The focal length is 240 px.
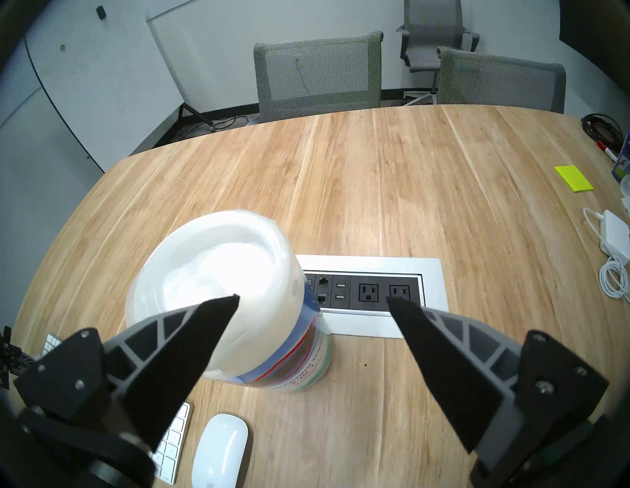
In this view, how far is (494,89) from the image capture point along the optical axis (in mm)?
583

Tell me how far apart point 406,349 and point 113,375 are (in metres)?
0.301

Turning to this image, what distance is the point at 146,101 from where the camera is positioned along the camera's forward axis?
1.864 metres

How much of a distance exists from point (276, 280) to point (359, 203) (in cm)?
34.3

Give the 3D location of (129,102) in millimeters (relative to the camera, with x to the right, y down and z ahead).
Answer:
(-1509, -1120, 1698)

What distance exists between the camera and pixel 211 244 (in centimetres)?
15.2

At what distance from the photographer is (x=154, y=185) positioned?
61.8 centimetres

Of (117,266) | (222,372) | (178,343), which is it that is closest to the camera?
(178,343)

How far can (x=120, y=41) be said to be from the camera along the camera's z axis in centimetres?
144.5

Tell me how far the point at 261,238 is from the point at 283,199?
346mm

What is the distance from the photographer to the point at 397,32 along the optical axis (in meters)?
1.665

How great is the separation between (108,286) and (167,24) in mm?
2597

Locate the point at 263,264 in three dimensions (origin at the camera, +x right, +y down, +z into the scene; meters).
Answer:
(-0.027, 0.015, 0.134)

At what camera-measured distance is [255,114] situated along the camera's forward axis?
8.042 ft

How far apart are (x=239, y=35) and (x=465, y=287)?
252.5 centimetres

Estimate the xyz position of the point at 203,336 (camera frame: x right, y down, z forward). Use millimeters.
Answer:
(-42, 38, 88)

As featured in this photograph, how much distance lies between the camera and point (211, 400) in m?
0.280

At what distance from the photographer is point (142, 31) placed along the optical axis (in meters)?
1.627

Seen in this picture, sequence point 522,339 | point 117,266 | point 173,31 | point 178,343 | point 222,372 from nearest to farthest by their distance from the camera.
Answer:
point 178,343 → point 222,372 → point 522,339 → point 117,266 → point 173,31

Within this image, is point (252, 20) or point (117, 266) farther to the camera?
point (252, 20)

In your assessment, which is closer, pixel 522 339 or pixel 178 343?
pixel 178 343

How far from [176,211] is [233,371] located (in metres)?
0.500

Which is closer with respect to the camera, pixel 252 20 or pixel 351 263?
pixel 351 263
